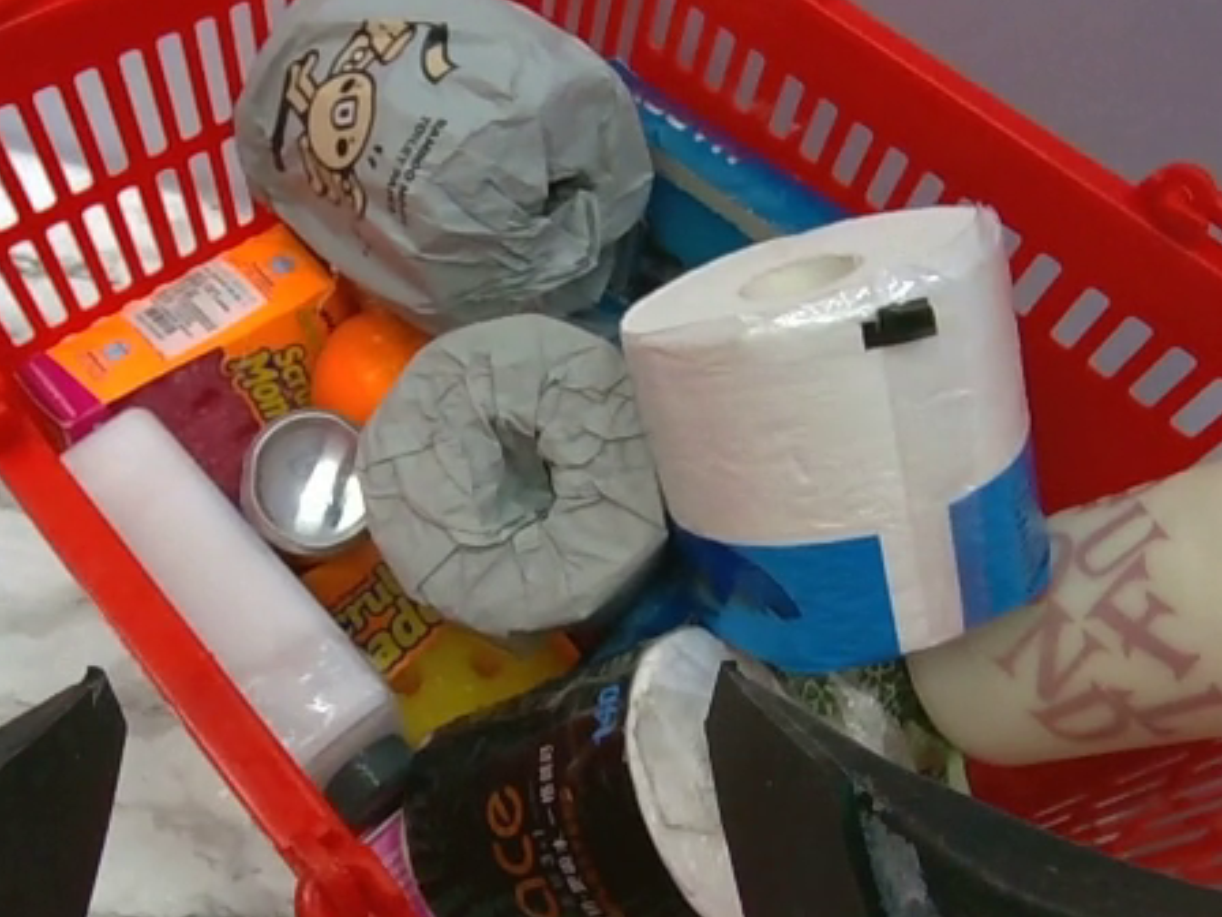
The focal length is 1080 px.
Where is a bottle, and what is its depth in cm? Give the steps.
Location: (1171, 631)
Edge pixels: (1105, 500), (1139, 746)
Size in the image = sqrt((1139 - 1105)**2 + (746 - 500)**2) = 248 px
True size ~ 7.3 cm
Distance = focal length * true size / size in the image = 1080 * 7.3 / 248 = 31.8 cm
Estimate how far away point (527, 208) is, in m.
0.368
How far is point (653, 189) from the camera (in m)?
0.409
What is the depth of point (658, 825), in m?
0.286
